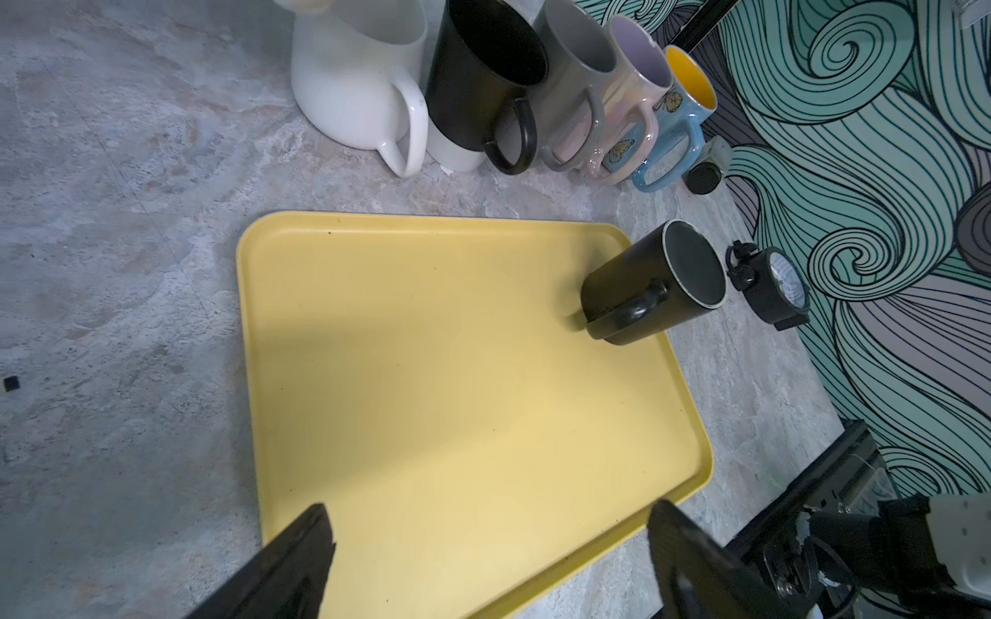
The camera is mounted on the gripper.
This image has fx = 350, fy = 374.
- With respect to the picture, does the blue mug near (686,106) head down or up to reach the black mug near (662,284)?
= down
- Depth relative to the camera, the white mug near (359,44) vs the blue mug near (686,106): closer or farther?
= closer
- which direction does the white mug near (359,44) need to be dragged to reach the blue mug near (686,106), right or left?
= right
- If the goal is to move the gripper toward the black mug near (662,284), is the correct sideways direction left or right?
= right
